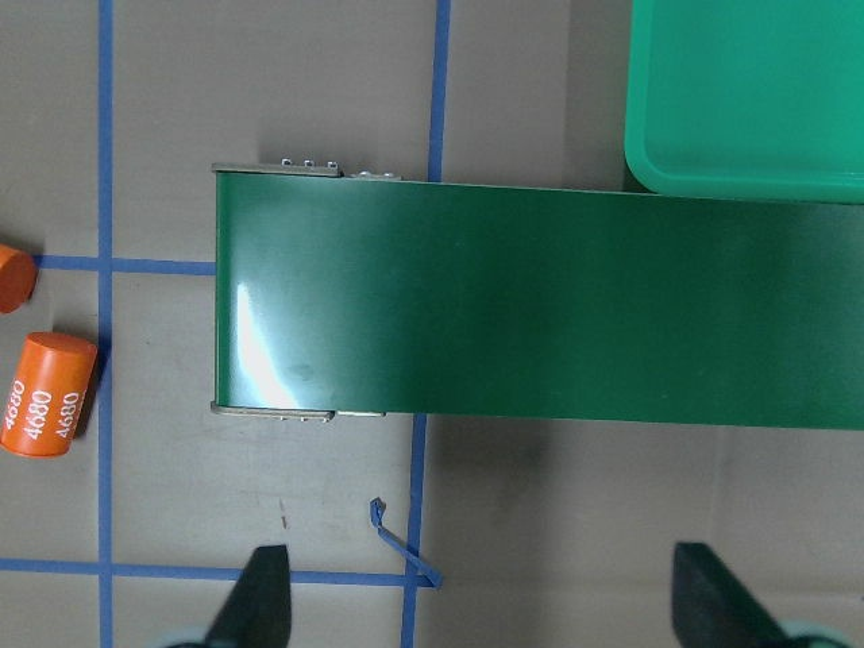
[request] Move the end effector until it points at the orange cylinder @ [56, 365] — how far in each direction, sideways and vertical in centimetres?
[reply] The horizontal and vertical correction to target the orange cylinder @ [56, 365] is 27.5 cm to the left and 0.2 cm up.
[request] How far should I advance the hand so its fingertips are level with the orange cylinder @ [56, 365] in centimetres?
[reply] The remaining forward travel before the fingers are even with the orange cylinder @ [56, 365] is 27.2 cm.
